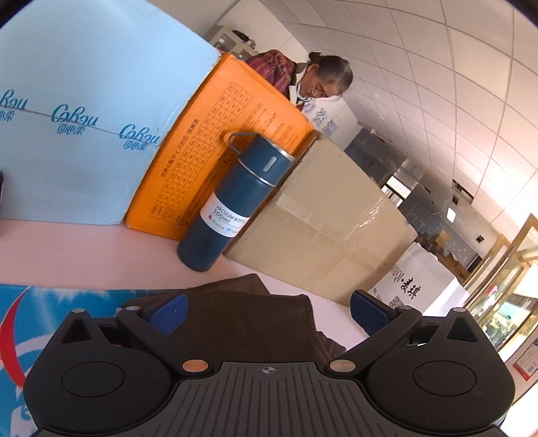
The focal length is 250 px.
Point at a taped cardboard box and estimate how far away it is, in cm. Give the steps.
Location: (322, 228)
Edges: (288, 283), (373, 180)
Size in the image = √((373 − 288)² + (283 − 180)²) = 134 px
Real size ≈ 28.5 cm
Distance from the camera = focal length × real size ÷ size in the image = 250 × 28.5 ÷ 134 = 53.2 cm
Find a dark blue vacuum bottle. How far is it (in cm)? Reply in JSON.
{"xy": [235, 204], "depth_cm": 33.8}
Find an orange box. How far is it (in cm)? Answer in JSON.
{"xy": [215, 141], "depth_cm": 33.3}
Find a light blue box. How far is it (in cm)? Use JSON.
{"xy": [83, 134], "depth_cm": 20.0}
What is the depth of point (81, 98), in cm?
17.0
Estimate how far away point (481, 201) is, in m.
3.32
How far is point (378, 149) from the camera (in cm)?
542.5
